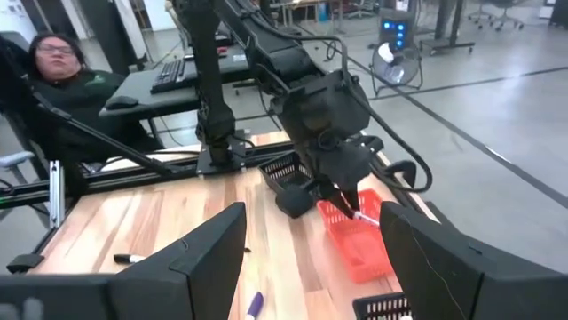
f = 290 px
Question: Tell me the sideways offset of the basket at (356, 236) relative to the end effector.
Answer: That's 11.7 cm right.

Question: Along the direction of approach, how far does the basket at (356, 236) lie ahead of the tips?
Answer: Approx. 33.8 cm.

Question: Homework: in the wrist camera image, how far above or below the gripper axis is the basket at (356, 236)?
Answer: Estimate: 25.1 cm down.

